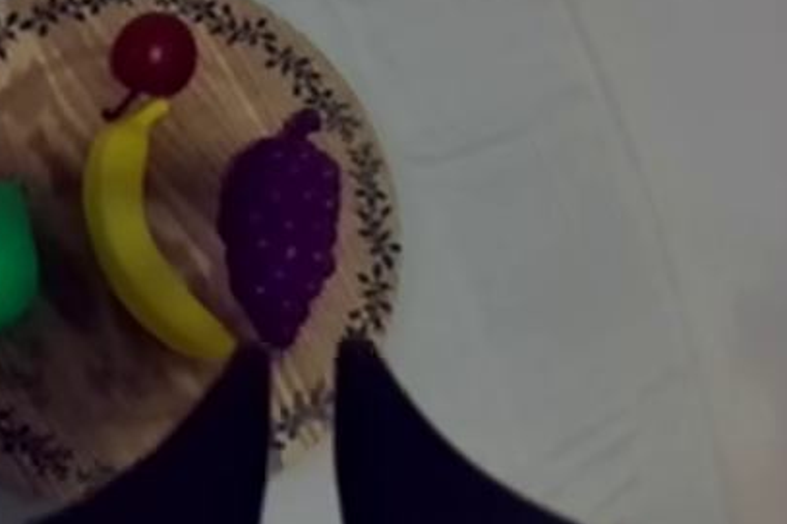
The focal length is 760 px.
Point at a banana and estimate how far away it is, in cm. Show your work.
Location: (151, 291)
Edge pixels: (115, 123), (180, 350)
Span in the image = √((180 - 115)² + (350 - 123)²) = 236 px
True span ≈ 12.2 cm
Depth = focal length × true span / span in the image = 760 × 12.2 / 236 = 39.3 cm
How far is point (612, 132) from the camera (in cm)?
54.2
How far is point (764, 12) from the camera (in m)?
0.433
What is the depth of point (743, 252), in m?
0.497
